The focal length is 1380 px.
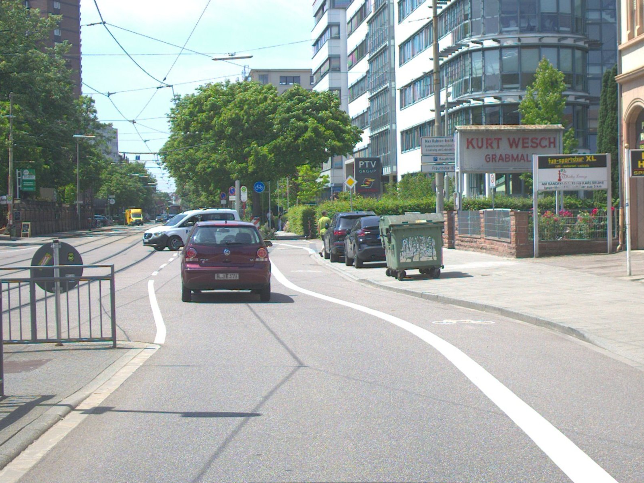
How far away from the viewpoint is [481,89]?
249ft

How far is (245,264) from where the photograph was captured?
2413cm

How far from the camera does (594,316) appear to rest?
61.9 ft

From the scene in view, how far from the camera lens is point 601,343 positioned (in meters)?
16.2

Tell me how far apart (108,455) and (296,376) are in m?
4.29

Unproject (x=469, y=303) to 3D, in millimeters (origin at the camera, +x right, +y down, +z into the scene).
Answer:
(2562, 1072, 23920)

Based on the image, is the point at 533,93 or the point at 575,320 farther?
the point at 533,93

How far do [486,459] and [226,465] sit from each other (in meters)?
1.59

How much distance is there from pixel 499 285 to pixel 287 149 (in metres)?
51.9

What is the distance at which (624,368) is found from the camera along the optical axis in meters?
13.6

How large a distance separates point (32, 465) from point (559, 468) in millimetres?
3136

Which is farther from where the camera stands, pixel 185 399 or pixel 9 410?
pixel 185 399

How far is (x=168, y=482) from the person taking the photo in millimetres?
7732

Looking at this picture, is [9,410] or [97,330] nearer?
[9,410]

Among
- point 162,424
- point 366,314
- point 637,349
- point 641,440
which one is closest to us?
point 641,440

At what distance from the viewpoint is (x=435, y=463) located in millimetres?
8294

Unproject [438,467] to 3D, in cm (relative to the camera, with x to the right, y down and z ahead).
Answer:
(70, 134, 821)

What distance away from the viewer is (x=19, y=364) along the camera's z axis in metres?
14.0

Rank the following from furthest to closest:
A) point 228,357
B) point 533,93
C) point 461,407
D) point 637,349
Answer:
1. point 533,93
2. point 637,349
3. point 228,357
4. point 461,407

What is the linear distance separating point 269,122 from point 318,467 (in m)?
71.2

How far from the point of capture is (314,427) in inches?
384

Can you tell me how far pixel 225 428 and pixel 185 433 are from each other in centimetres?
41

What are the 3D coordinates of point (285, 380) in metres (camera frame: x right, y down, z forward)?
(-0.32, 1.25, 12.46)
